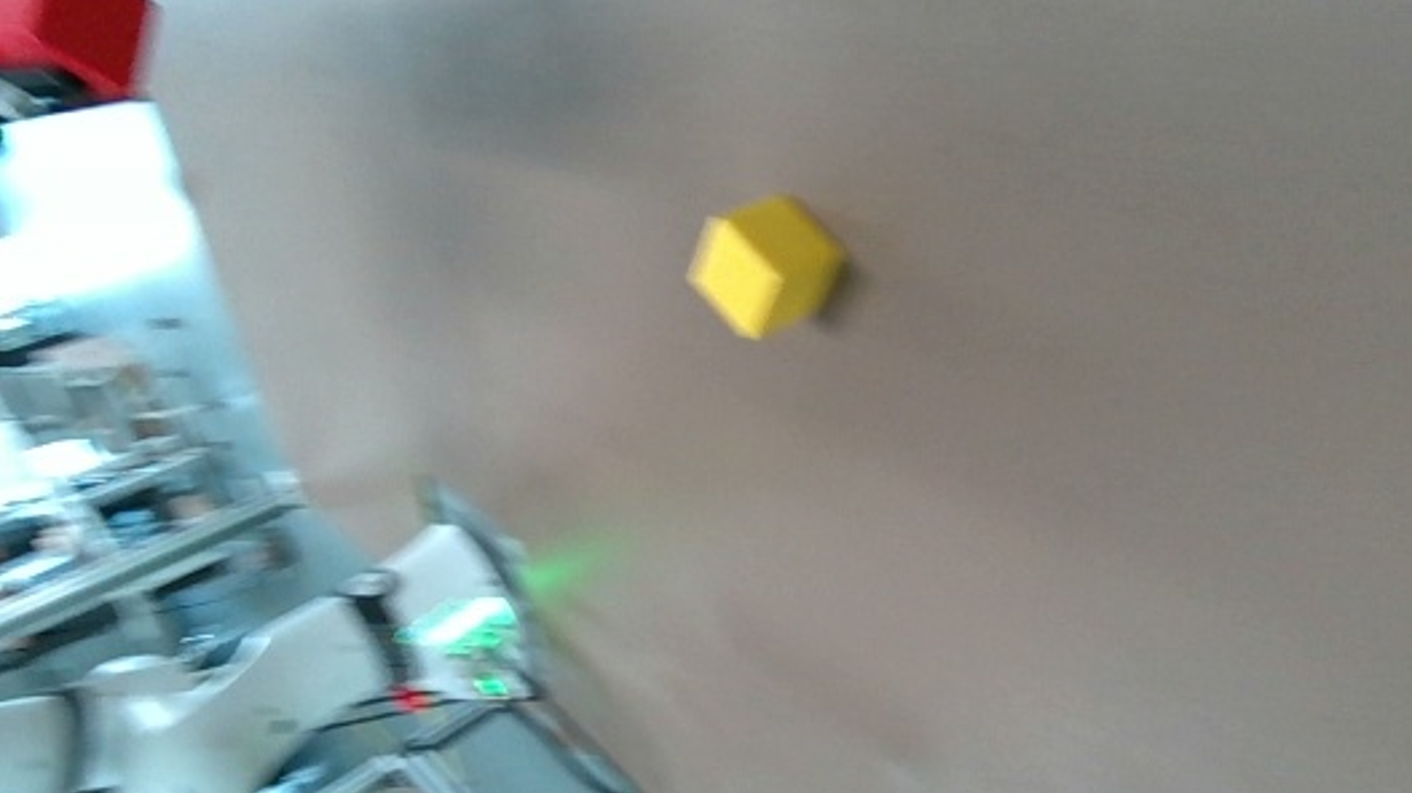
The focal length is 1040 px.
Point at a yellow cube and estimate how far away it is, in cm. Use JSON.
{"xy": [764, 266], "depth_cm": 52.5}
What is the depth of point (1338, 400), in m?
0.388
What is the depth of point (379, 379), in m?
1.131
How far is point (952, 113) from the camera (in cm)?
46.2
